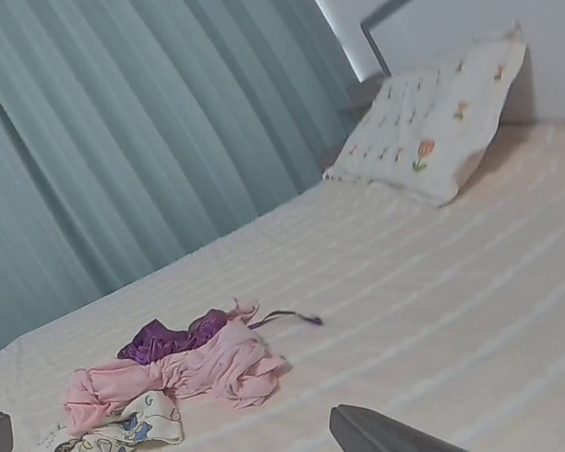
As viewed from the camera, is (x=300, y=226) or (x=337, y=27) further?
(x=337, y=27)

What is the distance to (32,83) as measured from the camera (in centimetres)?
135.9

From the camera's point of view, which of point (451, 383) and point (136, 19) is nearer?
point (451, 383)

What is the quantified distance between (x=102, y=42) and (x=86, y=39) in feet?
0.285

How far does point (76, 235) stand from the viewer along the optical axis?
1.561 m

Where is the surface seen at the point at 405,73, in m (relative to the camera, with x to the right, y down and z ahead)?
(0.428, -0.495, 1.157)

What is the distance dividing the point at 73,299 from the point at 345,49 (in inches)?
72.91

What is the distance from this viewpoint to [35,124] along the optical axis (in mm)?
1404

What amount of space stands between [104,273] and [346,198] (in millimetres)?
1274

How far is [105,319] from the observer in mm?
1052

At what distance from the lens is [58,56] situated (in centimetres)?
136.1

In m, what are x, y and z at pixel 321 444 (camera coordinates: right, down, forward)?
(0.055, 0.232, 0.355)

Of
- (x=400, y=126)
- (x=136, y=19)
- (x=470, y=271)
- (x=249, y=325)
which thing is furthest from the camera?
(x=136, y=19)

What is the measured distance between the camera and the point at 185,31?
1.471 meters

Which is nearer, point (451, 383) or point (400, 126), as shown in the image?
point (451, 383)

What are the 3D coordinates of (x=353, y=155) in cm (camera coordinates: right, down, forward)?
(23.7, -22.4, 118.3)

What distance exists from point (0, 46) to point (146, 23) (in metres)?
0.782

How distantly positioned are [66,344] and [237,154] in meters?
1.111

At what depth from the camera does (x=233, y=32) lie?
1.521 m

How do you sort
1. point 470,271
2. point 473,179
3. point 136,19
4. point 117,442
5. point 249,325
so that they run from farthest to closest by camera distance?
1. point 136,19
2. point 473,179
3. point 249,325
4. point 470,271
5. point 117,442

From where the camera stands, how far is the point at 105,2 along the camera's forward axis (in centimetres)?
135.6

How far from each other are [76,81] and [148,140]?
463 mm

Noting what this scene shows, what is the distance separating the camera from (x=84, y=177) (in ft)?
4.975
